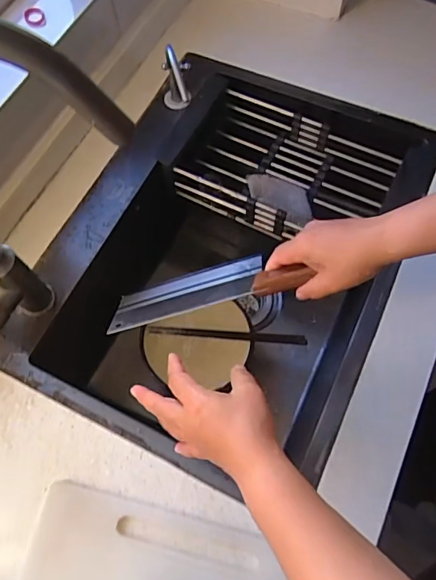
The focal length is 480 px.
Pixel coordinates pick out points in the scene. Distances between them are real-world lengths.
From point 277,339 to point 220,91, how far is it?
418mm

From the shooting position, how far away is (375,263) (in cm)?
45.9

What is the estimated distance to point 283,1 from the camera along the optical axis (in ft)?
2.724

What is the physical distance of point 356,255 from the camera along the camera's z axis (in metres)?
0.463

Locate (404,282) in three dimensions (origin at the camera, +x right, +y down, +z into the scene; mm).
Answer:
(241, -11, 623)

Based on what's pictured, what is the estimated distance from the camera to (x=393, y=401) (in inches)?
23.17

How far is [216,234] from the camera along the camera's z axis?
3.391ft

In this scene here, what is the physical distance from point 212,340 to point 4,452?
0.325 metres

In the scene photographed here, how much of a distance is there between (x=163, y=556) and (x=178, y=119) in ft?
1.986

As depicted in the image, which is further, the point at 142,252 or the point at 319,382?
the point at 142,252

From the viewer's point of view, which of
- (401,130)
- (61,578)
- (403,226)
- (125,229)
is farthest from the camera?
(125,229)

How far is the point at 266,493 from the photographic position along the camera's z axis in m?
0.364

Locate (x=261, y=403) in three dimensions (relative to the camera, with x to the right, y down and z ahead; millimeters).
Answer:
(37, 98, 413)

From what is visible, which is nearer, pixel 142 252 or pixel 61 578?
pixel 61 578

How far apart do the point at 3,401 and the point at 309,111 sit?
2.004 ft

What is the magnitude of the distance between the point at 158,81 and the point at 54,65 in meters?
0.533

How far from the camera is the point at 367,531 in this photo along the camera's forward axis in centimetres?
50.8

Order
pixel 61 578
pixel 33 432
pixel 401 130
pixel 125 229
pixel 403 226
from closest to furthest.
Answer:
pixel 403 226
pixel 61 578
pixel 33 432
pixel 401 130
pixel 125 229

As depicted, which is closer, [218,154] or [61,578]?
[61,578]

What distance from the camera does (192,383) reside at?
438mm

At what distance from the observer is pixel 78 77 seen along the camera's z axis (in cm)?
30.8

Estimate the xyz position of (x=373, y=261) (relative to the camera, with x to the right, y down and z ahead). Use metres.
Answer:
(0.149, -0.028, 0.459)
